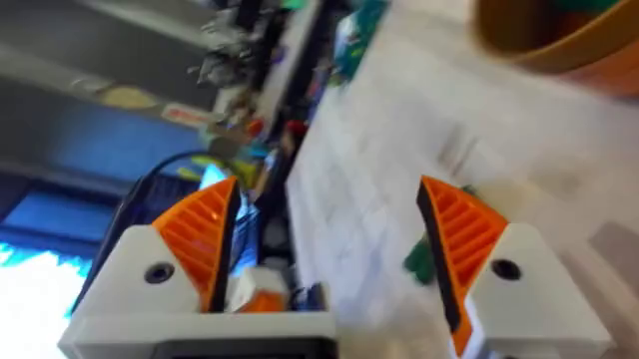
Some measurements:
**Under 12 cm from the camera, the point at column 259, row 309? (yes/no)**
no

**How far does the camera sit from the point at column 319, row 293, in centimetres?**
58.6 cm

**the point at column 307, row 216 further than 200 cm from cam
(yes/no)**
no

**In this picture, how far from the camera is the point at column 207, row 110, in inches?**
136.8 in

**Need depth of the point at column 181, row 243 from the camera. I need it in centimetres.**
12.9 cm

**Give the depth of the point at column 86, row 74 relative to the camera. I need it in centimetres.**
313.7 cm

